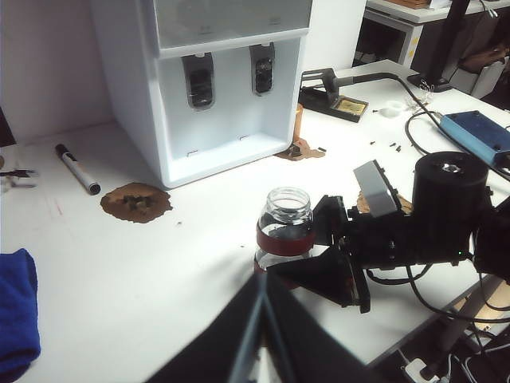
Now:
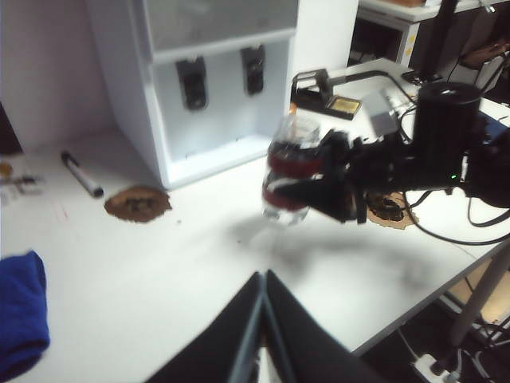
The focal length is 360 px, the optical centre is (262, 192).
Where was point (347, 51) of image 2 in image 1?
[353, 51]
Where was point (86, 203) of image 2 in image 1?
[81, 198]
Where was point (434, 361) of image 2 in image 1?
[424, 365]
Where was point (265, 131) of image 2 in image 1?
[271, 131]
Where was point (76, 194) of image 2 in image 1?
[71, 189]
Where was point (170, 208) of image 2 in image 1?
[170, 208]
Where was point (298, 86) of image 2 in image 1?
[304, 85]
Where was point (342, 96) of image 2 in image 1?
[348, 97]
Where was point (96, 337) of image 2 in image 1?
[90, 346]
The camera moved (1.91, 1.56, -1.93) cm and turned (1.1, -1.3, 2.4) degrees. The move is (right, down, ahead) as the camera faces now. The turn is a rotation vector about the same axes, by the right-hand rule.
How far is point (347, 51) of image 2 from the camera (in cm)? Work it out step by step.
Same point in image 1: (353, 51)
Lens distortion: small
Without the rotation = (353, 51) rotated by (-1.1, 1.3, -2.4) degrees = (355, 54)
Disparity in x = 355 − 347 = 8 px, too small to triangulate
Estimated depth ≈ 103.0 cm
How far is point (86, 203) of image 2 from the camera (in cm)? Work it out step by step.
Same point in image 1: (81, 198)
Lens distortion: small
Without the rotation = (81, 198) rotated by (-1.1, 1.3, -2.4) degrees = (92, 212)
Disparity in y = 212 − 203 = 9 px, too small to triangulate
Estimated depth ≈ 59.0 cm
